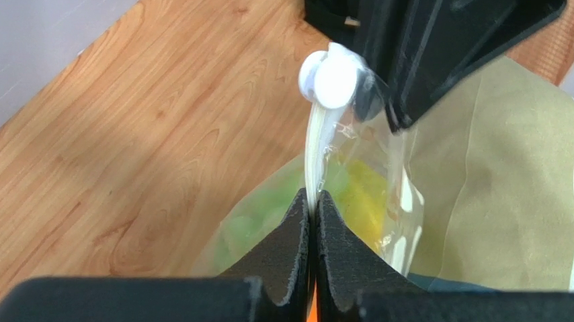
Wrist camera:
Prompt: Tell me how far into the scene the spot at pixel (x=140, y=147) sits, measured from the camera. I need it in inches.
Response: 15.4 inches.

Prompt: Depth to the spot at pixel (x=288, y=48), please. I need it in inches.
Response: 18.1 inches.

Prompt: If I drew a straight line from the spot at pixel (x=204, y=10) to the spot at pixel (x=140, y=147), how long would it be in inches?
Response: 6.6 inches.

